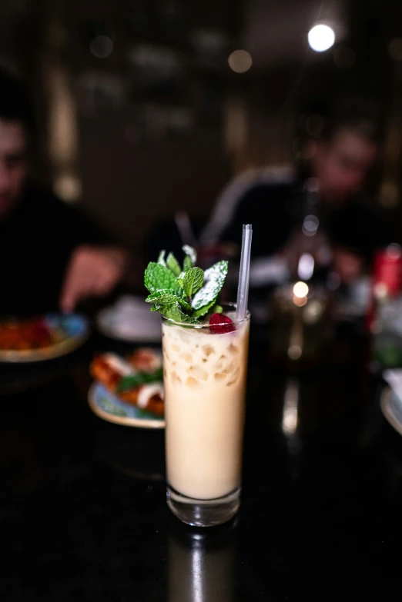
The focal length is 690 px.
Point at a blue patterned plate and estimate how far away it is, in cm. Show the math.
Location: (120, 410)
Endpoints: (88, 395), (164, 427)
Size in pixels = √((164 − 88)² + (427 − 395)²) = 82 px
Real size ≈ 7.8 cm
Distance from the camera = focal length × real size / size in pixels = 690 × 7.8 / 82 = 65.6 cm
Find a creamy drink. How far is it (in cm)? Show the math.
Location: (202, 384)
Endpoints: (190, 247), (206, 524)
Size in pixels = √((206 − 190)² + (524 − 247)²) = 277 px
Real size ≈ 20.8 cm
Distance from the camera = focal length × real size / size in pixels = 690 × 20.8 / 277 = 51.8 cm
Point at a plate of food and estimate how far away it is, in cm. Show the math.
Location: (128, 388)
Endpoints: (100, 354), (160, 427)
Size in pixels = √((160 − 100)² + (427 − 354)²) = 94 px
Real size ≈ 9.4 cm
Distance from the camera = focal length × real size / size in pixels = 690 × 9.4 / 94 = 69.0 cm
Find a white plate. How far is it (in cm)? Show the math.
Location: (130, 321)
Endpoints: (98, 315), (161, 327)
Size in pixels = √((161 − 98)² + (327 − 315)²) = 64 px
Real size ≈ 8.5 cm
Distance from the camera = focal length × real size / size in pixels = 690 × 8.5 / 64 = 91.6 cm
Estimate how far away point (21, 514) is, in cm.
53.0
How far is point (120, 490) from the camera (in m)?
0.56
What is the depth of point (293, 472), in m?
0.59
